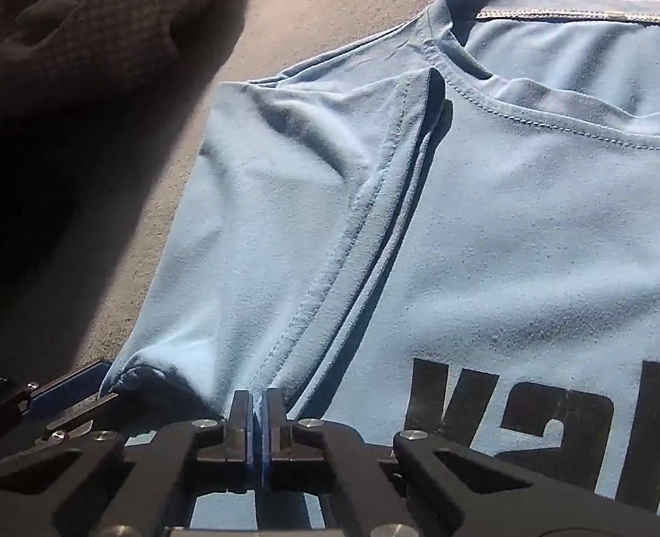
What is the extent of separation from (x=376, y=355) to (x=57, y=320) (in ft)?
0.853

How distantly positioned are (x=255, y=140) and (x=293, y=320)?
0.374 feet

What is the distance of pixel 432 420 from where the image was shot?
0.148 m

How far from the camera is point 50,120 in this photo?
1.498 feet

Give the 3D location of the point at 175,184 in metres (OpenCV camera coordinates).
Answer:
(-0.103, -0.057, 0.303)

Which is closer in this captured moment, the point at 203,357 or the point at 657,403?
the point at 657,403

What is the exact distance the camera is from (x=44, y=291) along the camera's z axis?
343 mm

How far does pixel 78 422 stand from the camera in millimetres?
196

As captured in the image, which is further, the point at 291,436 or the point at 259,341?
the point at 259,341

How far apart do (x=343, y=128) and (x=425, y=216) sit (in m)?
0.068

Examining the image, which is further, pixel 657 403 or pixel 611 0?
pixel 611 0

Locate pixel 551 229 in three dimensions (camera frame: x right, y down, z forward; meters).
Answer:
(0.080, -0.014, 0.157)

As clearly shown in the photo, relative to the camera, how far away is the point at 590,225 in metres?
0.149

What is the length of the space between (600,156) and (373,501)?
6.11 inches

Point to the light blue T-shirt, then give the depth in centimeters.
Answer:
[545,247], 15.5 centimeters

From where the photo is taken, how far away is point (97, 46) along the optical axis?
37.8 cm

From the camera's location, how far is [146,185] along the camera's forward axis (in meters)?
0.325

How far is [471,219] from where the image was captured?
17.5 centimetres
